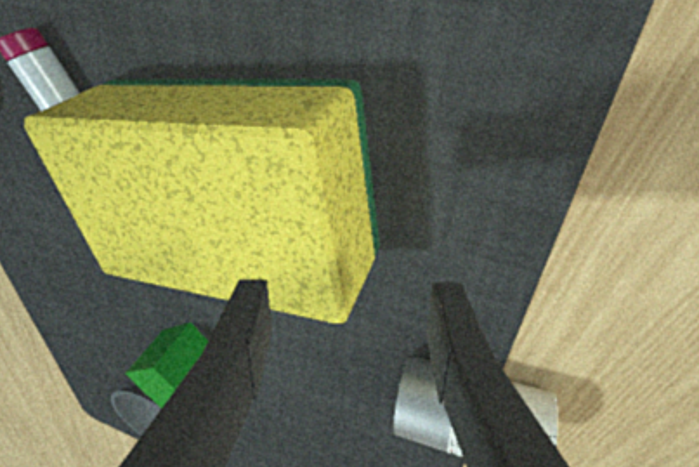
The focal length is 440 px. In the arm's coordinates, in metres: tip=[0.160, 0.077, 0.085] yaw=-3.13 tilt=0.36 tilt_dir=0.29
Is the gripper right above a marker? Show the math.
Marker: at (37, 66)
Where the gripper would land: (412, 173)
Gap right in the picture ≈ -0.153 m
Gap up in the picture ≈ 0.022 m
Picture right, in the arm's axes = (cos(yaw), sin(yaw)) = (cos(-3.13), sin(-3.13)) = (-1.000, -0.012)
Picture up, in the arm's axes = (-sin(yaw), cos(yaw)) = (0.012, -1.000)
Move = gap right × picture right + gap up × picture up = -0.153 × (-1.000, -0.012) + 0.022 × (0.012, -1.000) = (0.153, -0.020) m
New position = tip + move = (0.160, 0.077) + (0.153, -0.020) = (0.313, 0.057) m
Distance to move = √(0.153² + (-0.020)²) = 0.154 m
Lined up (within 0.02 m)? 0.154 ≥ 0.02, so no
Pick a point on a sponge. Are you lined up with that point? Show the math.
Sponge: at (221, 184)
Where the gripper would land: (412, 173)
Gap right in the picture ≈ -0.050 m
Gap up in the picture ≈ 0.009 m (measured parallel to the ground, though from here the point appears below the landing spot)
Picture right, in the arm's axes = (cos(yaw), sin(yaw)) = (cos(-3.13), sin(-3.13)) = (-1.000, -0.012)
Picture up, in the arm's axes = (-sin(yaw), cos(yaw)) = (0.012, -1.000)
Move = gap right × picture right + gap up × picture up = -0.050 × (-1.000, -0.012) + 0.009 × (0.012, -1.000) = (0.050, -0.008) m
New position = tip + move = (0.160, 0.077) + (0.050, -0.008) = (0.210, 0.069) m
Distance to move = √(0.050² + (-0.008)²) = 0.051 m
Lined up (within 0.02 m)? 0.051 ≥ 0.02, so no
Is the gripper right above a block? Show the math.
Block: at (167, 361)
Where the gripper would land: (412, 173)
Gap right in the picture ≈ -0.122 m
Gap up in the picture ≈ -0.141 m
Picture right, in the arm's axes = (cos(yaw), sin(yaw)) = (cos(-3.13), sin(-3.13)) = (-1.000, -0.012)
Picture up, in the arm's axes = (-sin(yaw), cos(yaw)) = (0.012, -1.000)
Move = gap right × picture right + gap up × picture up = -0.122 × (-1.000, -0.012) + (-0.141) × (0.012, -1.000) = (0.120, 0.142) m
New position = tip + move = (0.160, 0.077) + (0.120, 0.142) = (0.280, 0.219) m
Distance to move = √(0.120² + 0.142²) = 0.186 m
Lined up (within 0.02 m)? 0.186 ≥ 0.02, so no
